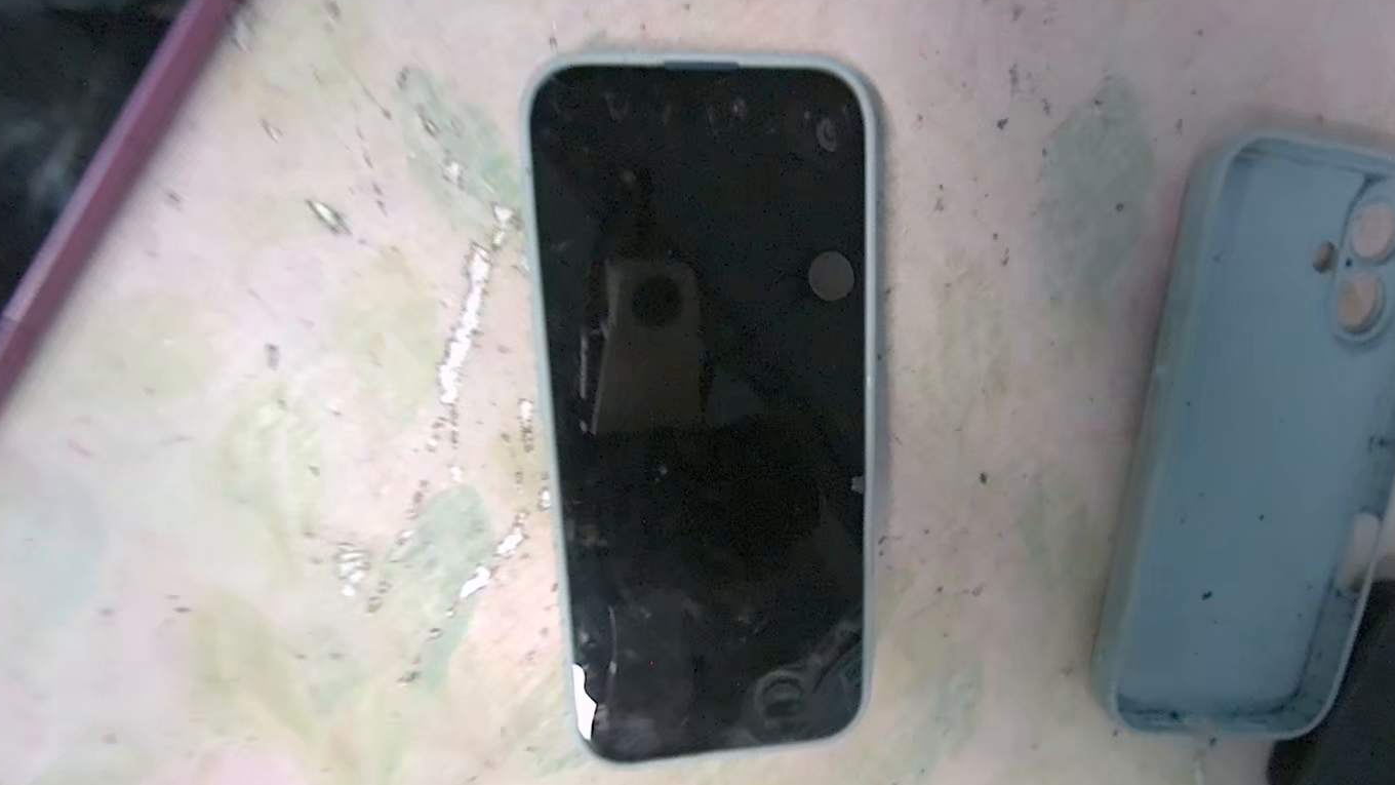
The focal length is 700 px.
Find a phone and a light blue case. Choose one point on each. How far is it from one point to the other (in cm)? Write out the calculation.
Phone: at (702, 163), depth ≈ 15.1 cm
Light blue case: at (1283, 399), depth ≈ 19.2 cm
Difference across the image ≈ 16.3 cm
Depth difference = 19.2 - 15.1 = 4.1 cm
Straight-line distance = √(difference across the image² + depth difference²) = √(16.3² + 4.1²) = 16.8 cm
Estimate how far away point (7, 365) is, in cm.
13.5
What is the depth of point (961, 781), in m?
0.196
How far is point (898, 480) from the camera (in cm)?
17.7
